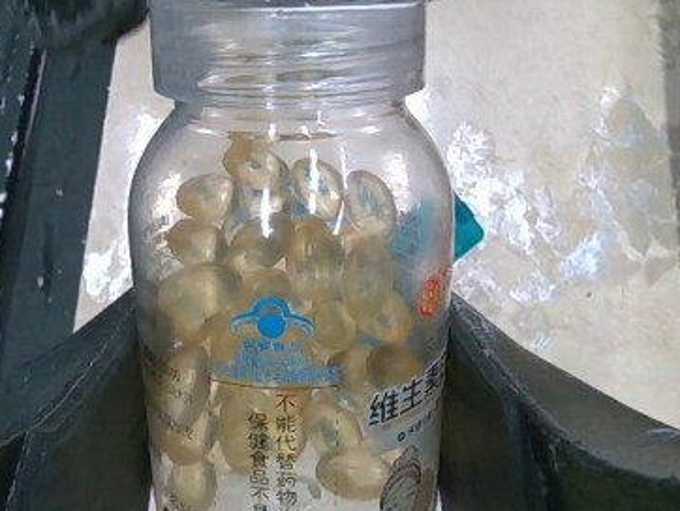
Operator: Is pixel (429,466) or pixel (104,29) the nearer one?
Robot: Pixel (104,29)
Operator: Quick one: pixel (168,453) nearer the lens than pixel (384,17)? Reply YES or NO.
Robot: NO
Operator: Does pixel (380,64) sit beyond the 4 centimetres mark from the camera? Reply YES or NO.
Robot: YES
